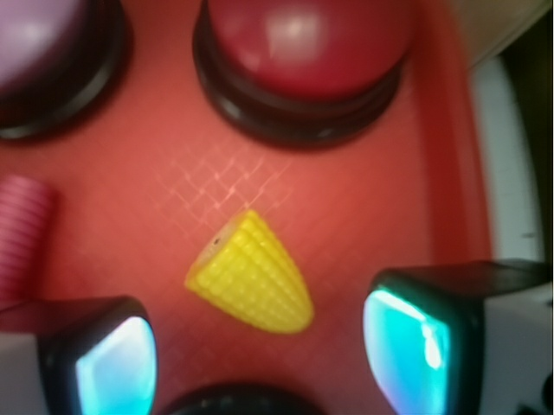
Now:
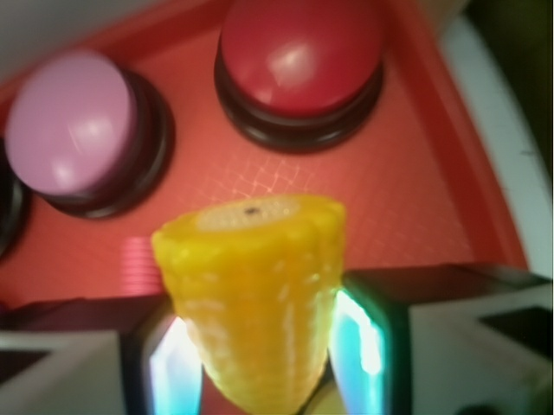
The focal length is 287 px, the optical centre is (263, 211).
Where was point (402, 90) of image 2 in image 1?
[412, 114]
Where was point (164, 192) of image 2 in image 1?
[87, 135]
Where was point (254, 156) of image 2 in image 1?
[214, 130]
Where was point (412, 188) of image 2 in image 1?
[389, 231]
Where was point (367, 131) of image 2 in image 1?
[358, 147]
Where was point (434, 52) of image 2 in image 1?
[464, 82]
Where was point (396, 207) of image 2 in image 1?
[363, 249]
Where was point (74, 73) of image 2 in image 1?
out of view
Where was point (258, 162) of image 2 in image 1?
[216, 138]
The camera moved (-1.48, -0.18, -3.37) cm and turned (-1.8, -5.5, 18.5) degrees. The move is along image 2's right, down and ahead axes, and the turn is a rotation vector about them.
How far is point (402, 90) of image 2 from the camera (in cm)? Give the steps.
Match in image 1: (412, 114)
Lens distortion: small
With the camera's turn undone = (412, 114) rotated by (1.8, 5.5, -18.5) degrees = (407, 49)
Shift in y = 49 - 90 = -41 px
Pixels from centre = 49 - 211 = -162 px
Depth = (focal length * move down - pixels from centre * move ahead) / shift = (287 * (-0.18) - (-162) * (-3.37)) / (-41) = (-51.66 - 545.94) / (-41) = -597.6 / (-41) = 14.6 cm
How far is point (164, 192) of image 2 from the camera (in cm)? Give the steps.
Match in image 1: (87, 135)
Lens distortion: too large to triangulate
Depth by eye ≈ 15.3 cm
